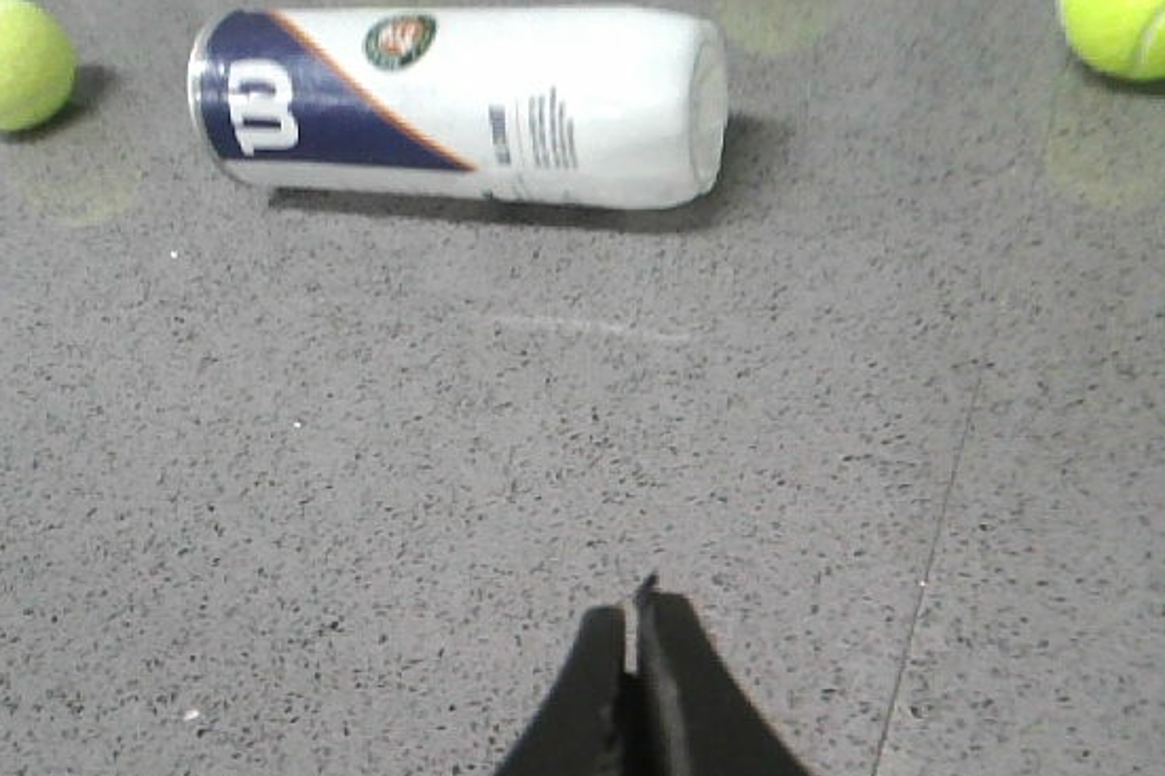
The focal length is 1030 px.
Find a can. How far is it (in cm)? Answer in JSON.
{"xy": [595, 106], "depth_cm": 34.8}
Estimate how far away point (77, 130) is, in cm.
53.7
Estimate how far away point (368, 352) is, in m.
0.387
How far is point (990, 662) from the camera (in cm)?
26.6
